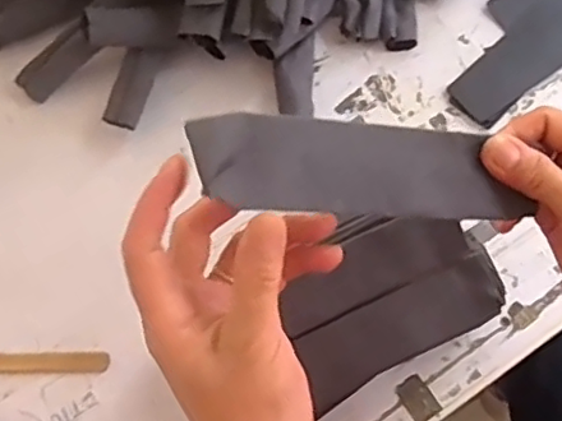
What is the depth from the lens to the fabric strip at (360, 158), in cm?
35.0
